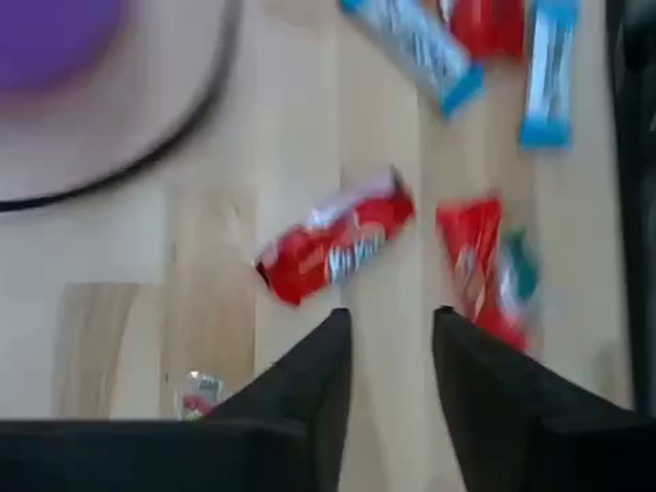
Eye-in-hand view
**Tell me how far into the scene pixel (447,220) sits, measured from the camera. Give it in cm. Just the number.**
24.0

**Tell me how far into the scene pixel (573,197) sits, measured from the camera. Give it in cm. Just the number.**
26.7

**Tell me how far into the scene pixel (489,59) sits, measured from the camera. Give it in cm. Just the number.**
26.0

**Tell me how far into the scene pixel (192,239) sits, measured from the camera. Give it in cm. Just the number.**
21.6

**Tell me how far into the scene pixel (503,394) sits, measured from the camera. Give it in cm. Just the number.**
6.5

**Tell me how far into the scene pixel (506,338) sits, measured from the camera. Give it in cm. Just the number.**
24.0

